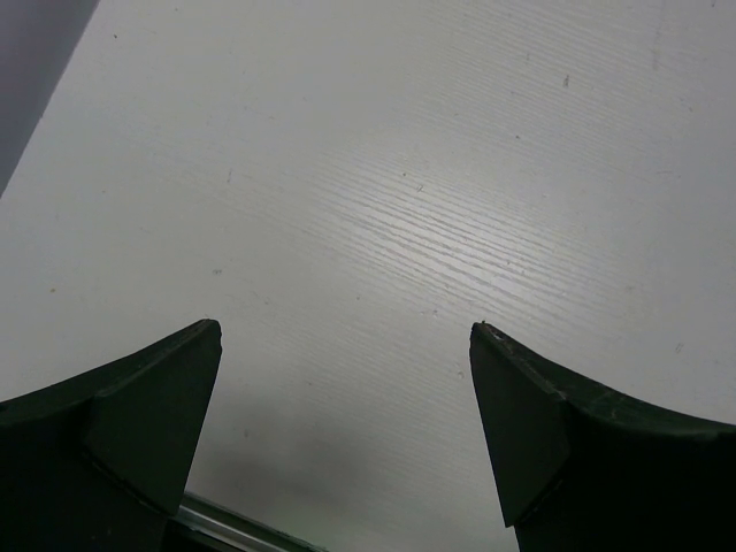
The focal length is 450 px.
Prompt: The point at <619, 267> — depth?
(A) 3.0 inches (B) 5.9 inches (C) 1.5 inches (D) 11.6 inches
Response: D

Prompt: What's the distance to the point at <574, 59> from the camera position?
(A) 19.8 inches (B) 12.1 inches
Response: B

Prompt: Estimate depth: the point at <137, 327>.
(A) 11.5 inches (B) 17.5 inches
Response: A

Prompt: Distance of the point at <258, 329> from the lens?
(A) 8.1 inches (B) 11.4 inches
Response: B

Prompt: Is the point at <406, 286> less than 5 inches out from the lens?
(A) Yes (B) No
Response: B

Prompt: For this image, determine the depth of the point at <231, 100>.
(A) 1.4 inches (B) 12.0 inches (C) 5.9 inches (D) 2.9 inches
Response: B

